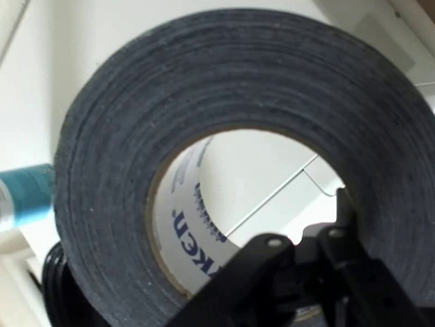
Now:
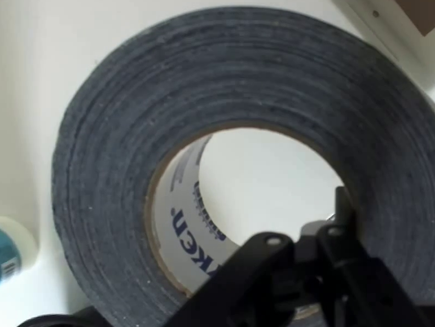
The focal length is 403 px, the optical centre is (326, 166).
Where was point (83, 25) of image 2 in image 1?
[121, 8]
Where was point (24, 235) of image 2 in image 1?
hidden
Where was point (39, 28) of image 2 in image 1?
[92, 11]
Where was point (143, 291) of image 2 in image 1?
moved
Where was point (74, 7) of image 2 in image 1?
out of view
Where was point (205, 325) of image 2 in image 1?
on the gripper
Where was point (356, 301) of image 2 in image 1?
on the gripper
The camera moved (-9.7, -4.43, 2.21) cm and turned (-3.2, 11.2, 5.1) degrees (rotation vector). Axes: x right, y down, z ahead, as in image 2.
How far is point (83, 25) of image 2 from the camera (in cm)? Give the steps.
In image 1: (121, 8)
Lens distortion: small
Without the rotation = (121, 8) rotated by (3.2, -11.2, -5.1) degrees = (-15, -17)
Parallax in x = -15 - 83 = -98 px
Pixels from centre = -15 - 326 = -341 px
Depth = (focal length * move right - pixels from centre * move ahead) / parallax = (403 * (-9.7) - (-341) * 2.21) / (-98) = (-3909.1 - (-753.61)) / (-98) = -3155.49 / (-98) = 32.2 cm
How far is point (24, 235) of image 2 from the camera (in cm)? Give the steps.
In image 1: hidden, so can't triangulate
Depth ~ 37.8 cm
